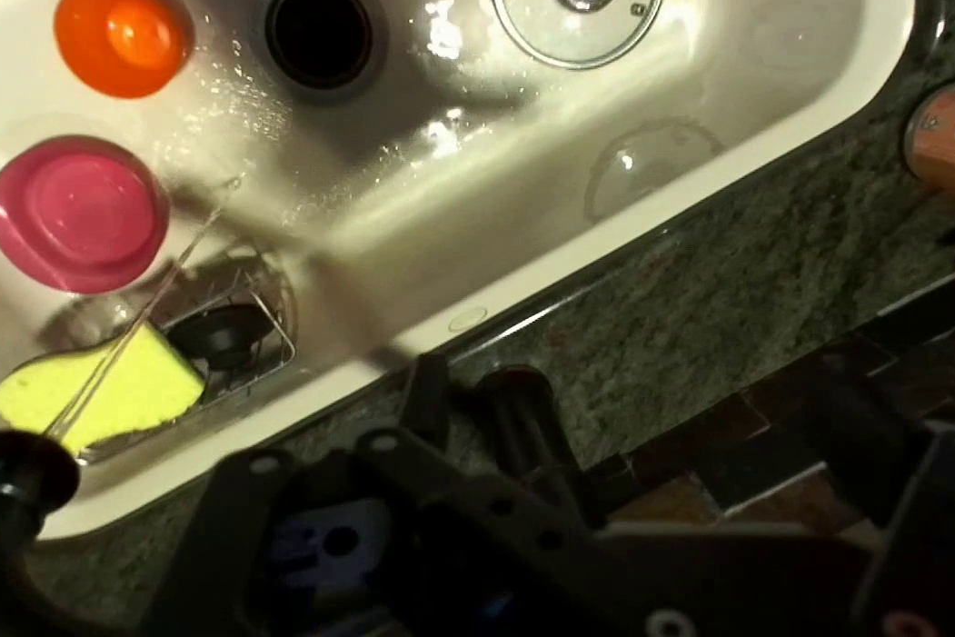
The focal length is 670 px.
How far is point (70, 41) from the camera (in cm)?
45.3
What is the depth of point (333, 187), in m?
0.605
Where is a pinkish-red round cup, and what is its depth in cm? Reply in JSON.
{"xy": [77, 214], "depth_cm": 56.4}
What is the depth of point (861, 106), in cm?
44.1
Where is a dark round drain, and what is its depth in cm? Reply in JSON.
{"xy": [320, 38], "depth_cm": 56.0}
